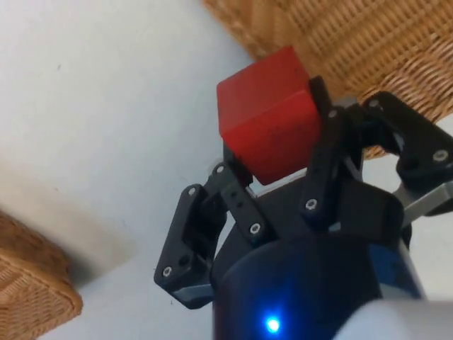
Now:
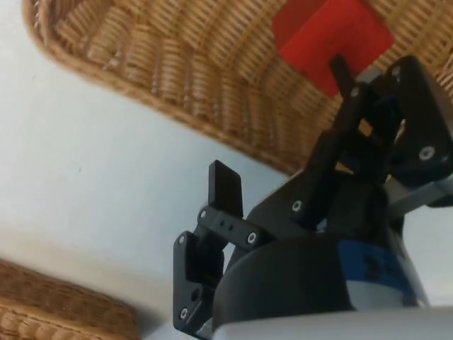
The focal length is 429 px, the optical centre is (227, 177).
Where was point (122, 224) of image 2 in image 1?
[84, 147]
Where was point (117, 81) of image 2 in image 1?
out of view
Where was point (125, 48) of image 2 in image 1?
out of view
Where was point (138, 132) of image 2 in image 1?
[135, 39]
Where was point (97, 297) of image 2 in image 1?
[29, 233]
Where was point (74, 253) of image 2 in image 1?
[18, 175]
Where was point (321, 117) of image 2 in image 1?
[327, 61]
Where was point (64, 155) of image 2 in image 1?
[44, 48]
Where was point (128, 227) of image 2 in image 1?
[90, 153]
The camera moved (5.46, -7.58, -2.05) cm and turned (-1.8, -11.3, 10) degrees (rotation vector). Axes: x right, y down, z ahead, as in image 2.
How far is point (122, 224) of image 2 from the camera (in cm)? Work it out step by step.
In image 1: (84, 147)
Lens distortion: small
With the camera's turn undone = (84, 147) rotated by (1.8, 11.3, -10) degrees = (169, 152)
Disparity in y = 152 − 224 = -72 px
Pixels from centre = 152 − 177 = -25 px
Depth = (focal length × move down − pixels from centre × move ahead) / disparity = (429 × (-7.58) − (-25) × (-2.05)) / (-72) = (-3251.82 − 51.25) / (-72) = -3303.07 / (-72) = 45.9 cm
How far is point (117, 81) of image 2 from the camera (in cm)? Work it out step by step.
In image 1: out of view, so can't triangulate
Depth by eye ≈ 27.0 cm
